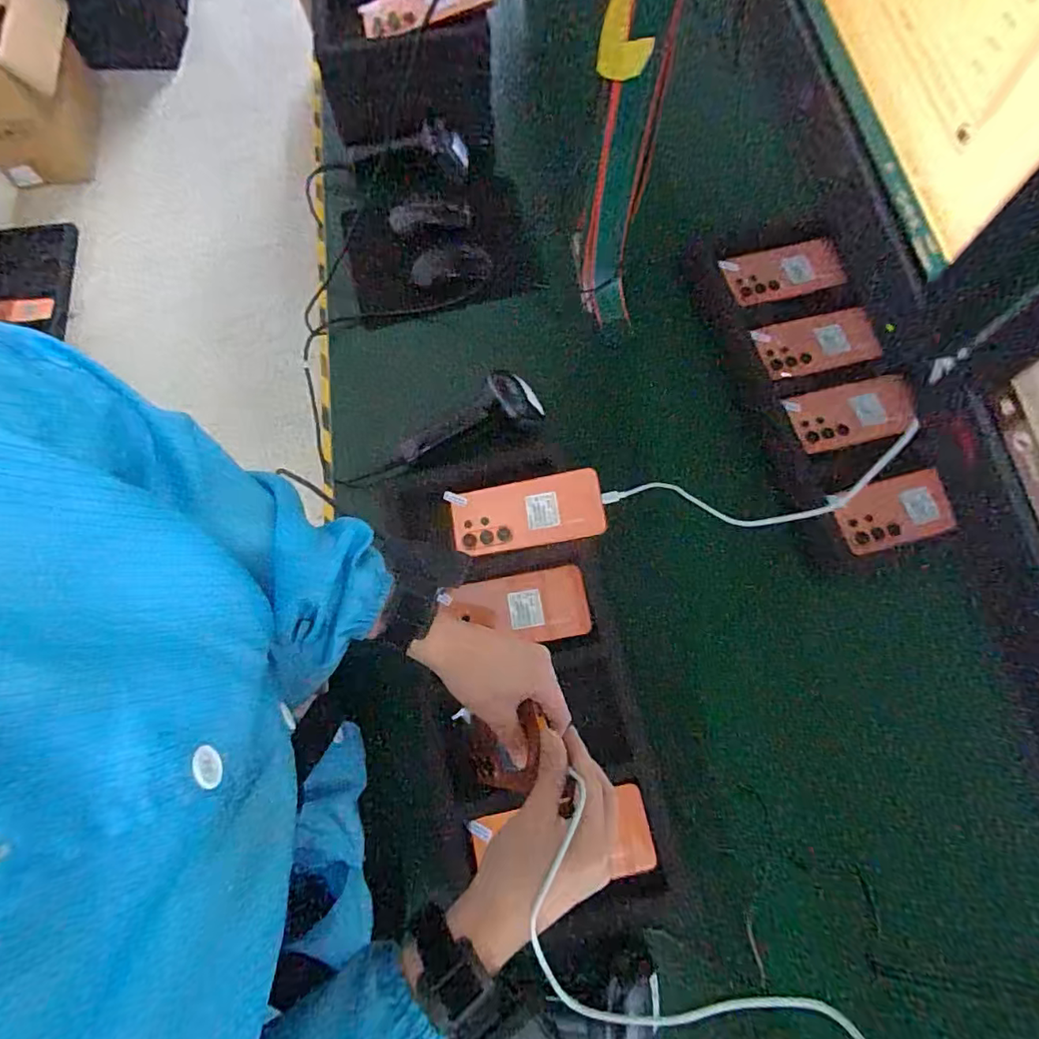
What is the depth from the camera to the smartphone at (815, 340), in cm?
71.7
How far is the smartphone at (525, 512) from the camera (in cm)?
62.2
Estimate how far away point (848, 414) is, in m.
0.675
